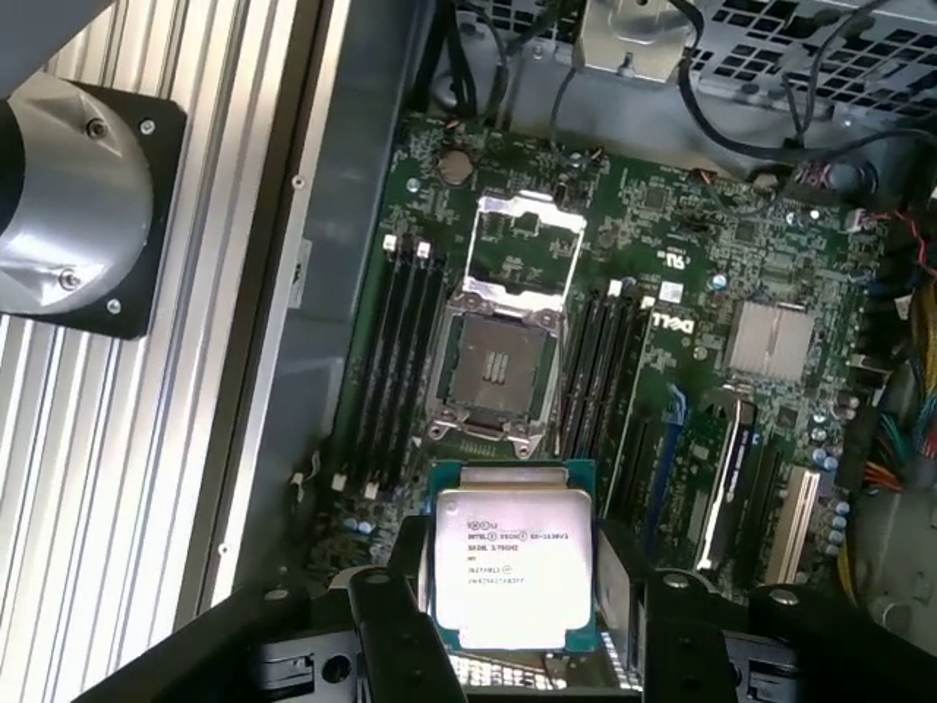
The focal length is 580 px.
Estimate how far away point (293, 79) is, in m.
0.205
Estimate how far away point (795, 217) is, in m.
0.349
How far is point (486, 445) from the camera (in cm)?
35.9
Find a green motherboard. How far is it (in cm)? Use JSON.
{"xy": [675, 350], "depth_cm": 35.5}
